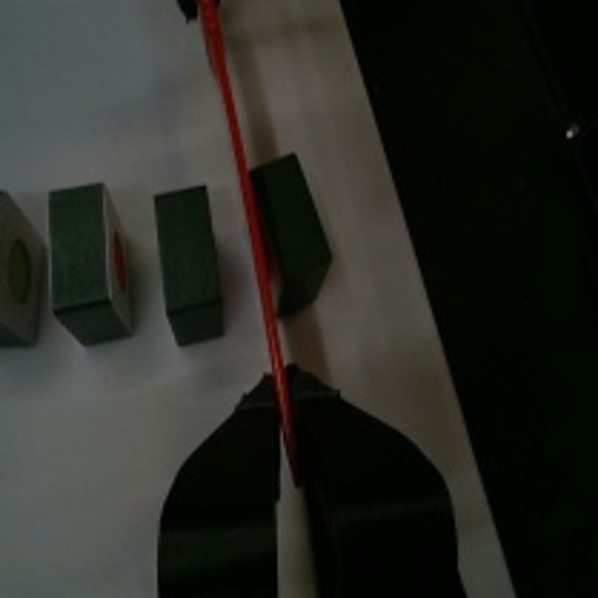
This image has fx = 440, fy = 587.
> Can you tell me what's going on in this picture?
In a dimly lit view, a black gripper holds a thin red stick over a row of dark green blocks standing on a pale surface.
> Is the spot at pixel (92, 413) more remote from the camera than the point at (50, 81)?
no
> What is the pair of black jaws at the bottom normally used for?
Gripping and holding objects
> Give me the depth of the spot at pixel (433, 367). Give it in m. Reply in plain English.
The spot at pixel (433, 367) sits about 0.178m away.
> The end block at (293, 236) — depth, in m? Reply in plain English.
Roughly 0.149m from the viewpoint.
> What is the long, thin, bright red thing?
A thin red stick or rod
